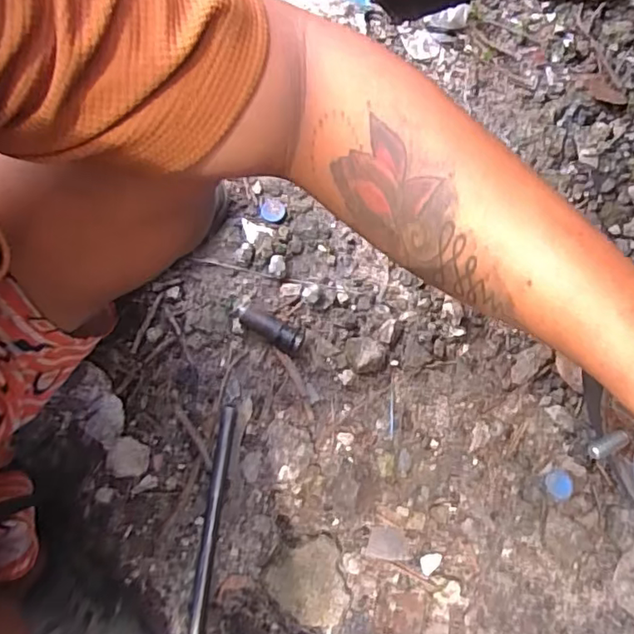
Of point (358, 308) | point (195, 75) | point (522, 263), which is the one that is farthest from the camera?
point (358, 308)

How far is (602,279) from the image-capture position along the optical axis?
22.9 centimetres

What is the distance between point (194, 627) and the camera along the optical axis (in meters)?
0.594

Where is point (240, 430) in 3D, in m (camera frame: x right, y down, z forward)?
(-0.086, 0.131, 0.661)

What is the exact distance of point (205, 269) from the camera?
71.4 centimetres

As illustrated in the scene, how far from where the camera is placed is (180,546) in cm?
63.4

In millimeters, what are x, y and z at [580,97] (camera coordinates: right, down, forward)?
(365, -303, 748)

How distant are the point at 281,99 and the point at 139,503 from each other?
52.1cm

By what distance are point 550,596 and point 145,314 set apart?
561mm

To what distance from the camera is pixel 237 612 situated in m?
0.614

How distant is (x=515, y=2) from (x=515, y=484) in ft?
2.190

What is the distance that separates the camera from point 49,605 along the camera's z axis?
554 millimetres

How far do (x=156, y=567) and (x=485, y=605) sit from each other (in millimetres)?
356

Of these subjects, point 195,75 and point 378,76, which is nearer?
point 195,75

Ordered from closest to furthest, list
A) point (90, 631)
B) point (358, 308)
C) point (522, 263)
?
1. point (522, 263)
2. point (90, 631)
3. point (358, 308)

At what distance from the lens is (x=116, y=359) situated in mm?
675

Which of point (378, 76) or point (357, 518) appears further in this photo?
point (357, 518)

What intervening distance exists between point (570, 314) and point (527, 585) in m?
0.492

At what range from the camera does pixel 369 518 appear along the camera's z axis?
0.628m

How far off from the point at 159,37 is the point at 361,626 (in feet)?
1.934

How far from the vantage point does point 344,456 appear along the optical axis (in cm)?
64.7

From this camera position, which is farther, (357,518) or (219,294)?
(219,294)

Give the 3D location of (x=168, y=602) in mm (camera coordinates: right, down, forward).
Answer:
(-156, 305, 621)
